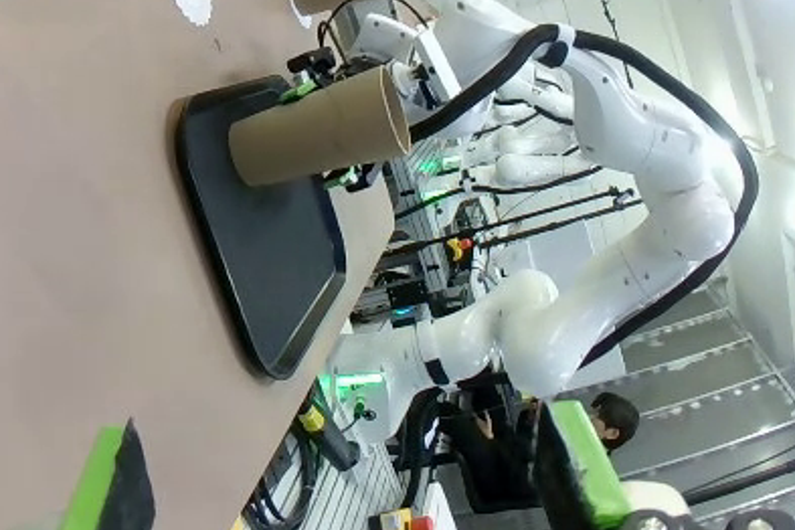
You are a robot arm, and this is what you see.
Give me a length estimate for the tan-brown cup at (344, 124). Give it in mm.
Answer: Around 166 millimetres.
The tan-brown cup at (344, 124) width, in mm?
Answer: Around 69 millimetres.
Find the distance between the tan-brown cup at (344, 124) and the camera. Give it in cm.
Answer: Around 65.9 centimetres.
